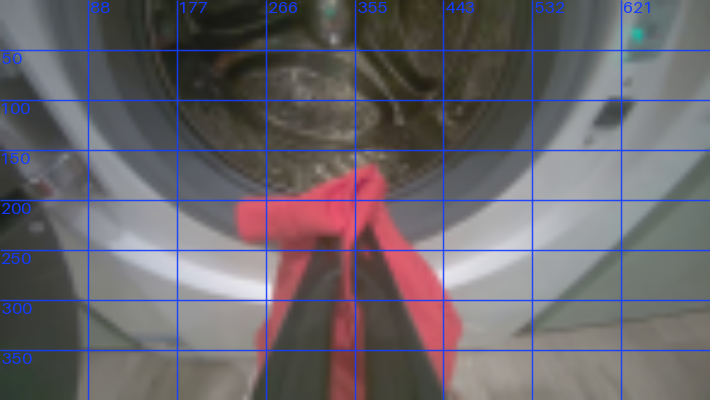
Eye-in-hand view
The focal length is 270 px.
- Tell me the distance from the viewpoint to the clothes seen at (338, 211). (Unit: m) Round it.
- 0.10 m.
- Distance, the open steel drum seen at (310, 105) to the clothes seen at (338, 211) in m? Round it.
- I'd say 0.51 m.
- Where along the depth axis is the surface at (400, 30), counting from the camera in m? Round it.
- Roughly 0.48 m.
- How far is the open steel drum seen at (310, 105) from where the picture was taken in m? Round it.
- 0.57 m or so.
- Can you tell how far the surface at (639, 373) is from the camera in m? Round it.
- Maybe 0.50 m.
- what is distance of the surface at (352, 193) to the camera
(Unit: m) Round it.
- Close to 0.10 m.
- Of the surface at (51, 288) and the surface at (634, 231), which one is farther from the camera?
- The more distant is the surface at (634, 231).
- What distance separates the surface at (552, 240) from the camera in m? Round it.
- 0.27 m.
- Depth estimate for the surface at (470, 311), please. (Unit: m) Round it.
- 0.38 m from the camera.
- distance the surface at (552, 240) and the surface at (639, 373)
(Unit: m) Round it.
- approx 0.53 m
